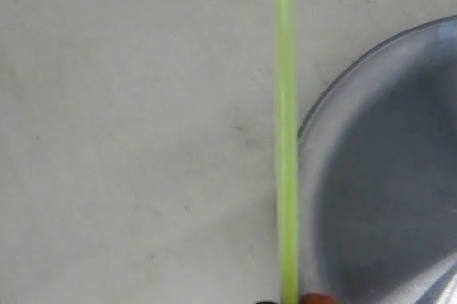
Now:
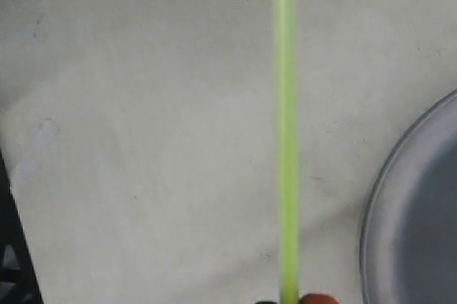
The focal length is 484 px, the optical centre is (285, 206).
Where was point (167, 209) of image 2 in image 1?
[72, 155]
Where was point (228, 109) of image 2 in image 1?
[144, 49]
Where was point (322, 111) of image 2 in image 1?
[246, 58]
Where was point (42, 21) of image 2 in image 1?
out of view
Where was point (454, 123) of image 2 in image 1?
[379, 78]
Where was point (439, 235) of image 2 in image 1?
[359, 191]
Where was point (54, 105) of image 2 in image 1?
out of view
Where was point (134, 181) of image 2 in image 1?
[33, 123]
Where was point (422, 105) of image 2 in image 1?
[348, 58]
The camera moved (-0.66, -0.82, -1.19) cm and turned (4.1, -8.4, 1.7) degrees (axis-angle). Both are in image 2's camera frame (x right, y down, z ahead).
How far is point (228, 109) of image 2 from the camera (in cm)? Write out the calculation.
In image 1: (144, 49)
Lens distortion: small
Corrected for the turn = (144, 49) rotated by (-4.1, 8.4, -1.7) degrees = (217, 94)
Parallax in y = 94 - 109 = -15 px
Pixels from centre = 94 - 206 = -112 px
Depth = (focal length * move down - pixels from centre * move ahead) / parallax = (484 * (-0.82) - (-112) * (-1.19)) / (-15) = (-396.88 - 133.28) / (-15) = -530.16 / (-15) = 35.3 cm
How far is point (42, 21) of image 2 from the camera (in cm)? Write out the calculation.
In image 1: out of view, so can't triangulate
Estimated depth: about 42.6 cm
